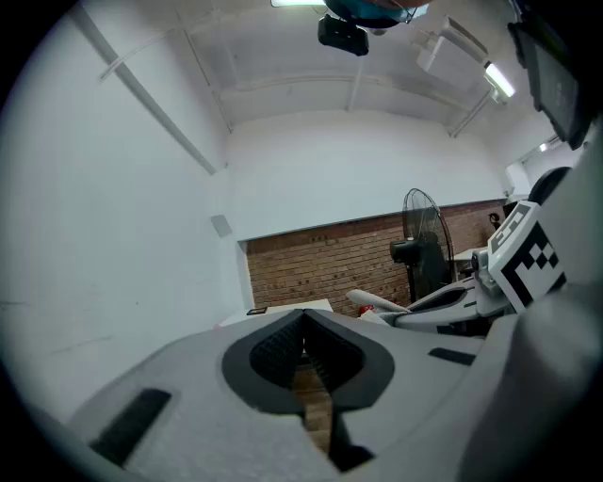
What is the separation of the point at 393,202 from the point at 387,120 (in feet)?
4.908

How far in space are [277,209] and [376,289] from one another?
133.8 cm

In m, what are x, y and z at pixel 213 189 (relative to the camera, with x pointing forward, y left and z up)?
(1.228, 0.867, 0.497)

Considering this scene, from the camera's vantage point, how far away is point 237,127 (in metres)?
1.618

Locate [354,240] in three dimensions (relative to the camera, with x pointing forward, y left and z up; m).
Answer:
(1.465, -0.575, -0.007)

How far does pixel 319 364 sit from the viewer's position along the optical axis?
7.8cm

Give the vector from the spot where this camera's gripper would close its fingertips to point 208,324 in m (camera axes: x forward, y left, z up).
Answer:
(0.741, 0.695, -0.577)

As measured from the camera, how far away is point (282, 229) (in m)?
1.359

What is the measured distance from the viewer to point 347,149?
4.852 ft

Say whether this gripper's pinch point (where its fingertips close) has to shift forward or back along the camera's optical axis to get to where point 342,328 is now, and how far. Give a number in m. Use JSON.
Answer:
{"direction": "back", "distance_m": 0.036}

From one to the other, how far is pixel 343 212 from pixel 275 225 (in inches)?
26.95

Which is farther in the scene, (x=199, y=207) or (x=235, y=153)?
(x=235, y=153)

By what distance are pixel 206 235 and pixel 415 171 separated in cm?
244.4

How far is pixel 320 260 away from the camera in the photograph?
1.447 metres

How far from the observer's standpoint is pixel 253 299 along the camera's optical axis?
1.405 metres

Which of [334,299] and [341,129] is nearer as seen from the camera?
[334,299]

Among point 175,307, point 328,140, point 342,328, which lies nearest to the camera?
point 342,328

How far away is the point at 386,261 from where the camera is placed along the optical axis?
4.630 ft

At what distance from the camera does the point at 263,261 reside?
4.828ft

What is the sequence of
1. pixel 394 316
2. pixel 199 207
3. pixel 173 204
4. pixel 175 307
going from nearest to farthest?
pixel 394 316
pixel 175 307
pixel 173 204
pixel 199 207

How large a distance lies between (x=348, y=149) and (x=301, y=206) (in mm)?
945

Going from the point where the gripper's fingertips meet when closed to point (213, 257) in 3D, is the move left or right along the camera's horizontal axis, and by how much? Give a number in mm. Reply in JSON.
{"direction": "left", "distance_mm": 786}

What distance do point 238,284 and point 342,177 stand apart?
1.515 m

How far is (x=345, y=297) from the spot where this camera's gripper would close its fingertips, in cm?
144.4

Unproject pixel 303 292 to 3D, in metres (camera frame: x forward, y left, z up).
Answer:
(1.398, -0.027, -0.539)

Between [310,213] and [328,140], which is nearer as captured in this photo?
[310,213]

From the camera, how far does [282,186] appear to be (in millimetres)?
1423
